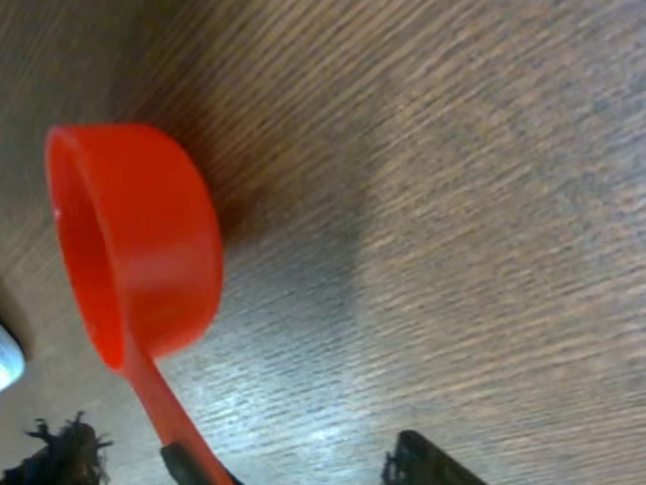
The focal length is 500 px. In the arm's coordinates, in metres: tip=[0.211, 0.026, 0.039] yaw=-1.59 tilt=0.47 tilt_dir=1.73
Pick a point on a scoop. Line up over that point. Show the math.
Scoop: at (135, 215)
Going straight down, the gripper lands at: (334, 317)
Gap right in the picture ≈ -0.033 m
Gap up in the picture ≈ 0.036 m
Picture right, in the arm's axes = (cos(yaw), sin(yaw)) = (cos(-1.59), sin(-1.59)) = (-0.019, -1.000)
Picture up, in the arm's axes = (-sin(yaw), cos(yaw)) = (1.000, -0.019)
Move = gap right × picture right + gap up × picture up = -0.033 × (-0.019, -1.000) + 0.036 × (1.000, -0.019) = (0.037, 0.032) m
Target = tip + move = (0.211, 0.026) + (0.037, 0.032) = (0.248, 0.058) m
Distance to move = √(0.037² + 0.032²) = 0.049 m
Lined up before moving (within 0.02 m)? 0.049 ≥ 0.02, so no
